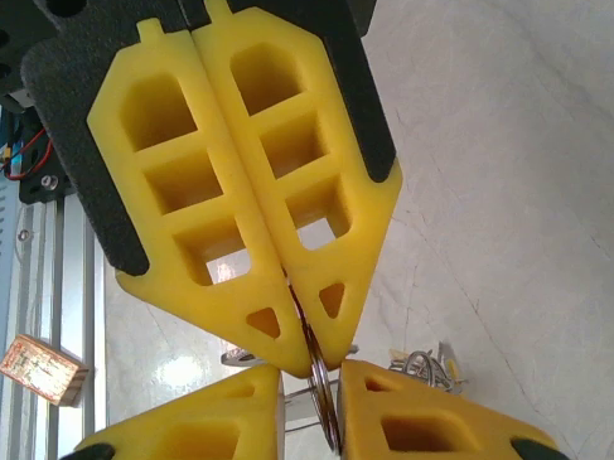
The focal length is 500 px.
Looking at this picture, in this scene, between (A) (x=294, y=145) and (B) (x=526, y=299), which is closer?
(A) (x=294, y=145)

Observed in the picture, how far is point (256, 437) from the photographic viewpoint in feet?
0.221

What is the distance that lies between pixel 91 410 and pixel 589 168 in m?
0.366

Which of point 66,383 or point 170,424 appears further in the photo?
point 66,383

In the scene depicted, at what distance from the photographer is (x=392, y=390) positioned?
0.081 m

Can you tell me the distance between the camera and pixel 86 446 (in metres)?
0.066

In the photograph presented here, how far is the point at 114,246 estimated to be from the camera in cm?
7.7

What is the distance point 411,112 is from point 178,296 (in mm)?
307

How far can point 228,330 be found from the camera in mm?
83

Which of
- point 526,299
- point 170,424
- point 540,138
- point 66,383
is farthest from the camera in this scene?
point 66,383

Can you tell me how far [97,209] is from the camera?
7.6 cm

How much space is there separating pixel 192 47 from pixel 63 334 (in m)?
0.360

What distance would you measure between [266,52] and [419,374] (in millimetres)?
251

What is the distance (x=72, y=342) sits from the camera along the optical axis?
37.0 cm

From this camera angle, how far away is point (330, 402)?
0.090m

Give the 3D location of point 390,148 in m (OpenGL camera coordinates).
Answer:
(0.014, 0.014, -0.082)

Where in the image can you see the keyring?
(320, 395)

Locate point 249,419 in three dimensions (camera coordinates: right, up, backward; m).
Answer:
(-0.008, -0.027, -0.072)
